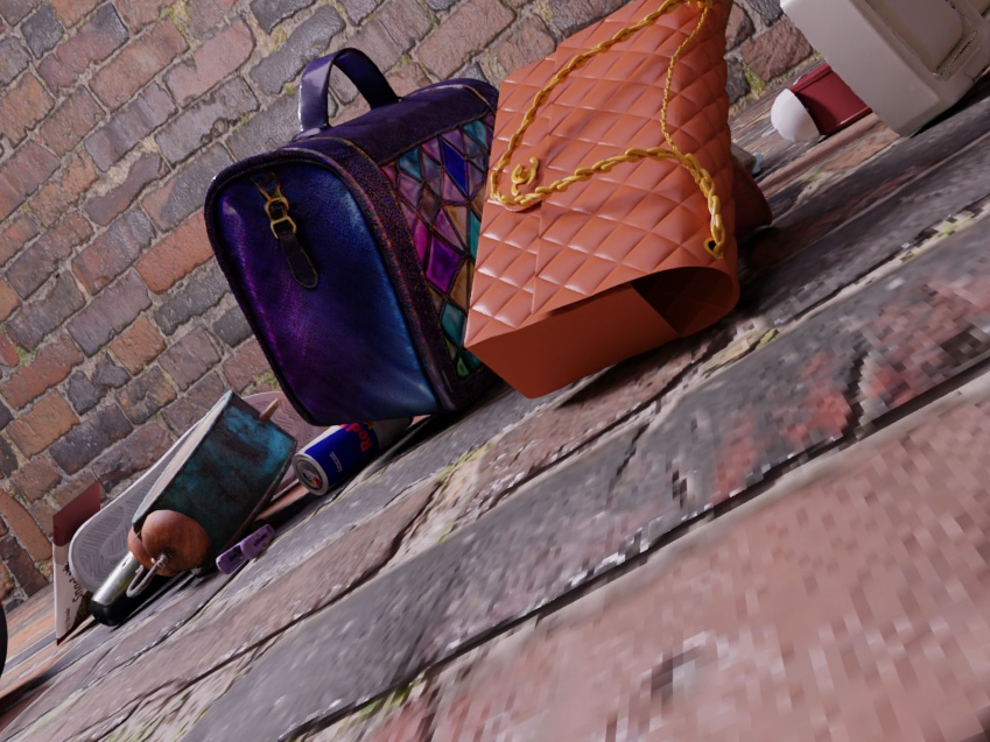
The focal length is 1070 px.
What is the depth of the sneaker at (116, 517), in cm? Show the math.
Edges: (67, 562), (292, 405)
Physical size across the view ≈ 23.1 cm
Size in the image = √((292 - 67)² + (562 - 405)²) = 274 px
Distance from the camera = focal length · physical size / size in the image = 1070 · 23.1 / 274 = 90.2 cm
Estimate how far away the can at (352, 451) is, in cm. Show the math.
Edges: (309, 492), (406, 418)
Physical size across the view ≈ 8.3 cm
Size in the image = √((406 - 309)² + (492 - 418)²) = 122 px
Distance from the camera = focal length · physical size / size in the image = 1070 · 8.3 / 122 = 72.8 cm
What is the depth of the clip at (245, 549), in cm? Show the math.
Edges: (218, 570), (274, 531)
Physical size across the view ≈ 4.1 cm
Size in the image = √((274 - 218)² + (570 - 531)²) = 68 px
Distance from the camera = focal length · physical size / size in the image = 1070 · 4.1 / 68 = 64.5 cm
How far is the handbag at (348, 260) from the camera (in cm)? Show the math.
Edges: (348, 48), (348, 423)
Physical size across the view ≈ 23.9 cm
Size in the image = 423 - 48 = 375 px
Distance from the camera = focal length · physical size / size in the image = 1070 · 23.9 / 375 = 68.2 cm
